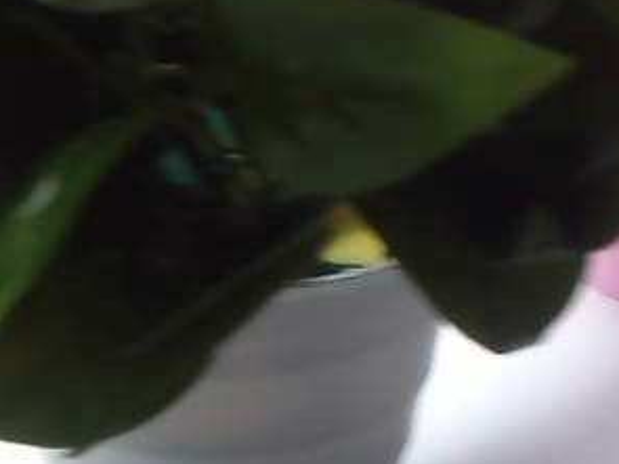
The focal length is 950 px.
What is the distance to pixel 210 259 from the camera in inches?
6.50

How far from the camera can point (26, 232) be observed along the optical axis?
139mm

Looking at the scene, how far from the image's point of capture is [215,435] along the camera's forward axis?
0.25 meters

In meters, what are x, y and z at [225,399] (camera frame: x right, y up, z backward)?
(-0.022, -0.044, -0.246)

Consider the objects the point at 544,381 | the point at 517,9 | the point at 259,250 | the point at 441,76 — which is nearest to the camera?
the point at 441,76

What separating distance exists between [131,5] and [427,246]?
6.9cm

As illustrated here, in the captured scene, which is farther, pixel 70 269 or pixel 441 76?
pixel 70 269

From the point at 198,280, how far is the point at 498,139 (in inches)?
2.13

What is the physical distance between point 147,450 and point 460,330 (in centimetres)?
12.0

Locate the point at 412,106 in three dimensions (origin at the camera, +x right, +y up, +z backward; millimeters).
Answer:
(13, 16, -121)

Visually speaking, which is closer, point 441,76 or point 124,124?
point 441,76

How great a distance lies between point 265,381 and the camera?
0.801ft

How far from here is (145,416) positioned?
14.9 centimetres

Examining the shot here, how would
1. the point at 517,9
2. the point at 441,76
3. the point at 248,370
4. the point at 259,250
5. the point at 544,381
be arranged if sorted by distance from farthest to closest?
the point at 544,381
the point at 248,370
the point at 259,250
the point at 517,9
the point at 441,76

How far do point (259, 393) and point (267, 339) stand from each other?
0.061 ft

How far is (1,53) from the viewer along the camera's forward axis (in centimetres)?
15.7

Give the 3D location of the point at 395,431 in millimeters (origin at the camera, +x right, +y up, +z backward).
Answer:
(26, -61, -288)

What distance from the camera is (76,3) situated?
13.3cm

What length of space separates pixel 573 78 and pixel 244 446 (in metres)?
0.14

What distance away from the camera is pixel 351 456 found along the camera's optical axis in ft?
0.90

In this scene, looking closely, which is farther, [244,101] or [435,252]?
[435,252]

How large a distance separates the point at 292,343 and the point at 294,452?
0.135 feet

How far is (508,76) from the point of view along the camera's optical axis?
11.5cm
